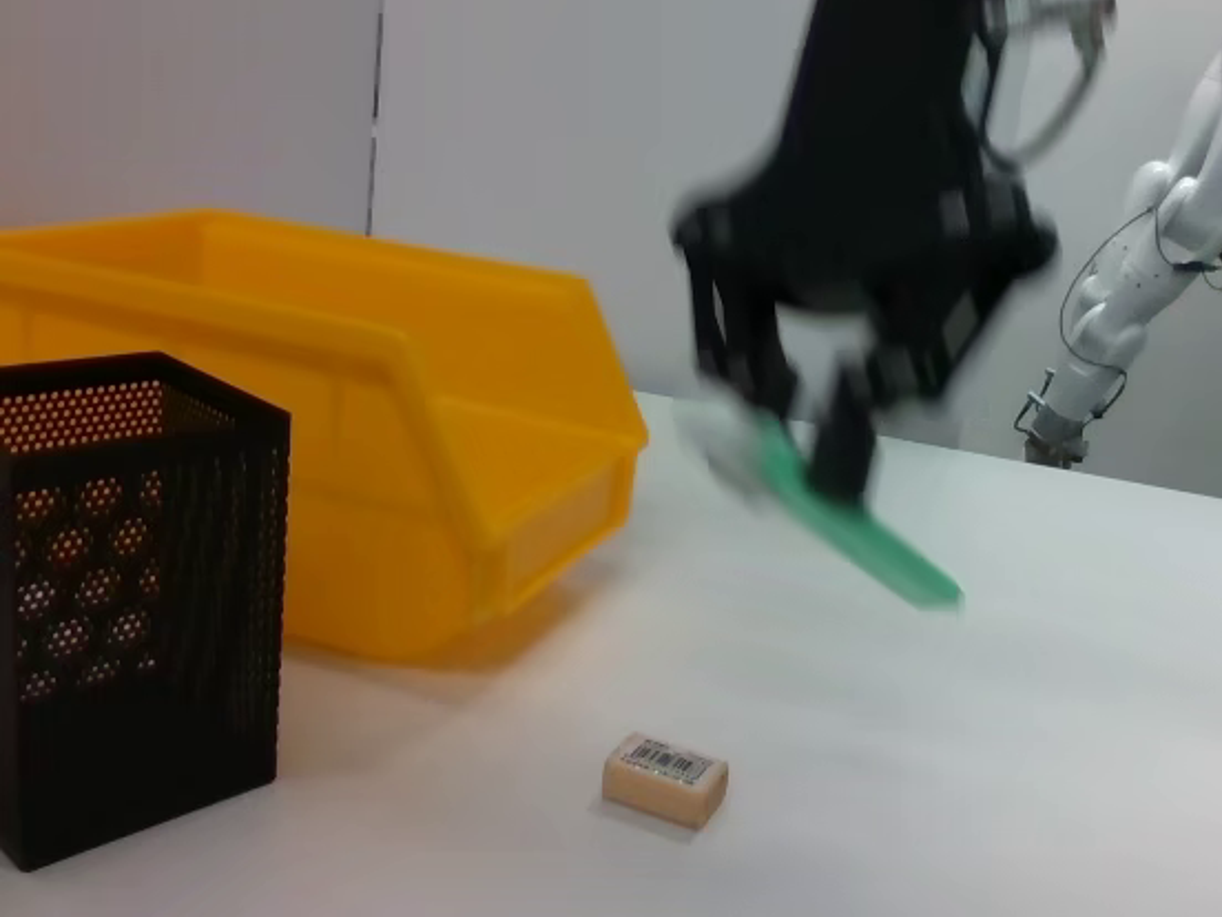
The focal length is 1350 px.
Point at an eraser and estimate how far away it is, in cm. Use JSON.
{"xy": [656, 778], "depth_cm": 38.8}
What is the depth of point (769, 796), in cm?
40.9
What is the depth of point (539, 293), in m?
0.538
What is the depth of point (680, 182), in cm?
83.7
